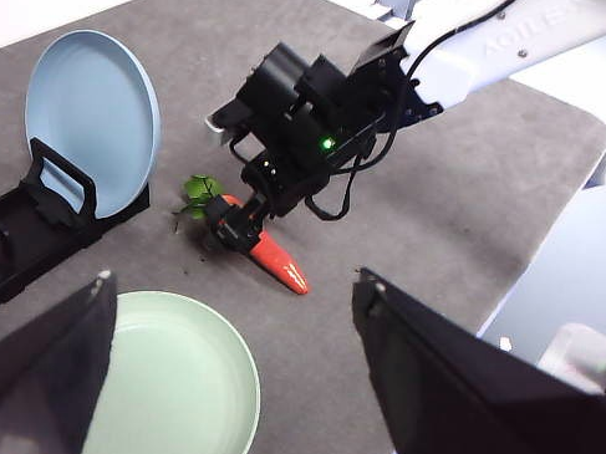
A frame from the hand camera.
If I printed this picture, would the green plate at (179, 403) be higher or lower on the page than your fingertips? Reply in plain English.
The green plate at (179, 403) is lower in the picture.
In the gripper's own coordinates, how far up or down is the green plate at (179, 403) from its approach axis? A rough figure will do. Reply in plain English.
The up/down move of the end effector in its own frame that lines it up with the green plate at (179, 403) is 28 cm down.
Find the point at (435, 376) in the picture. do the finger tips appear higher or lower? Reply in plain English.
In the picture, the finger tips appear higher than the point at (435, 376).
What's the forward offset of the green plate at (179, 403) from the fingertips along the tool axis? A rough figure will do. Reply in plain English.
Measured along the approach axis, the fingertips are short of the green plate at (179, 403) by 27 cm.
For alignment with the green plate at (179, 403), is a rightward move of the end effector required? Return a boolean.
false
